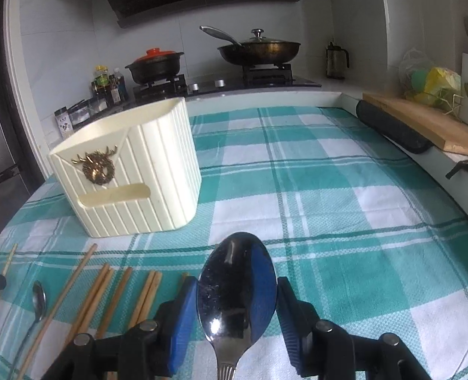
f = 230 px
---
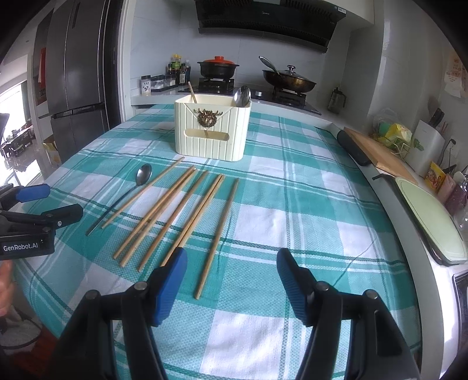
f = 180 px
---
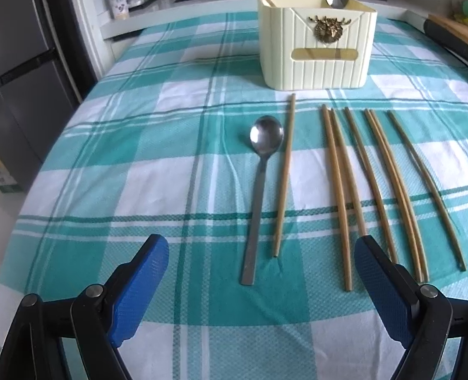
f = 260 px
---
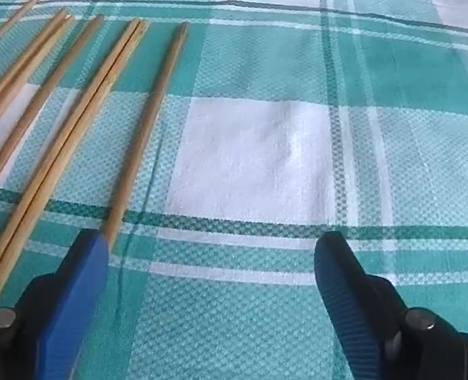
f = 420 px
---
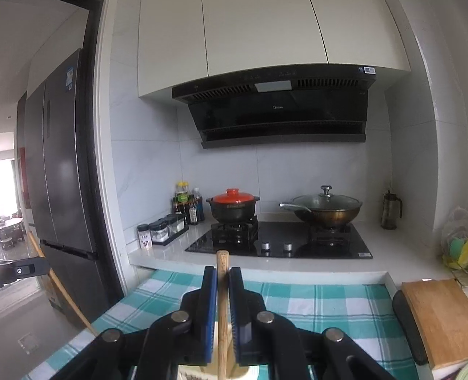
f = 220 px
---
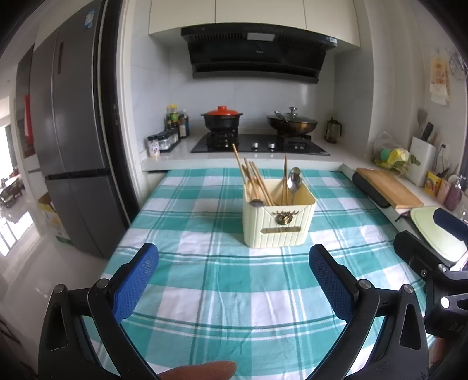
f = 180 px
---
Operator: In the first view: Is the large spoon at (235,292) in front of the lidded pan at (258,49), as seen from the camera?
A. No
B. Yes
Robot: B. Yes
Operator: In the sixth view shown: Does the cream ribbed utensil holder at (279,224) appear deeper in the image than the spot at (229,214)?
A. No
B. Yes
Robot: A. No
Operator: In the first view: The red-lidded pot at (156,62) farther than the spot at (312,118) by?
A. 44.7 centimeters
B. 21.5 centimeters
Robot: B. 21.5 centimeters
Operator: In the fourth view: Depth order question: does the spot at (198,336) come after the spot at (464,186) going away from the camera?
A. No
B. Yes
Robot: A. No
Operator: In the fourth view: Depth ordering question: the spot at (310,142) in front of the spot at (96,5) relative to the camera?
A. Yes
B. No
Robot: A. Yes
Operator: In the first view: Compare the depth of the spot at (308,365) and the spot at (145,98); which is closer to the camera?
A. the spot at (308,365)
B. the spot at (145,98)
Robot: A. the spot at (308,365)
